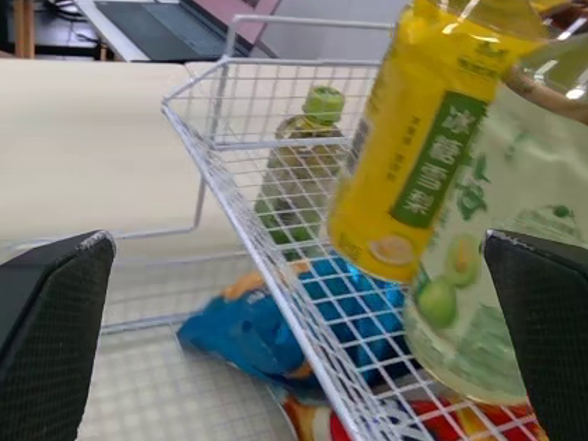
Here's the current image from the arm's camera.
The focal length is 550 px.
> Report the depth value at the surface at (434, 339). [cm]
20.0
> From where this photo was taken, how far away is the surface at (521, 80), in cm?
16.1
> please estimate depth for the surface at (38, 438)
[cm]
6.8
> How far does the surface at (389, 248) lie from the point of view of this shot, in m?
0.235
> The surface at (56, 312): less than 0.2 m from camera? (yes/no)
yes
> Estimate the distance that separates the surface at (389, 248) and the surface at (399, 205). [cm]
2.1
